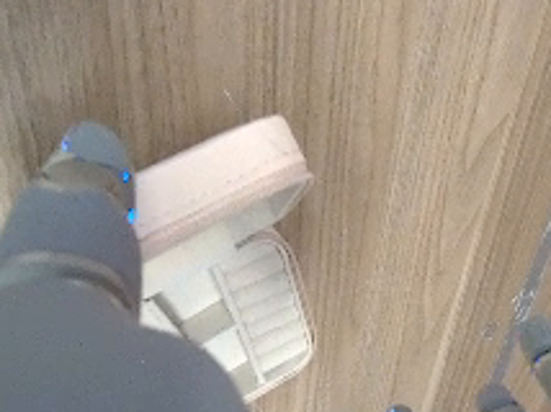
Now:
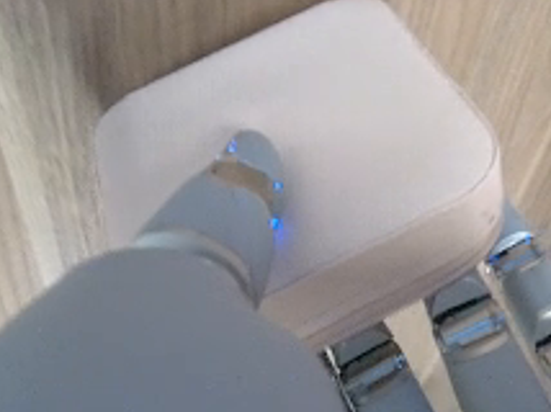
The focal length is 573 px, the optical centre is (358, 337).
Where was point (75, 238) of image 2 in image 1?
hidden
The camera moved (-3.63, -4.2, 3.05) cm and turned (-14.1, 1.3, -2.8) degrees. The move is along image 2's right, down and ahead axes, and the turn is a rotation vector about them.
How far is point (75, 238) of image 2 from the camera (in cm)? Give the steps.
Same point in image 1: hidden, so can't triangulate
Estimated depth ≈ 22.9 cm
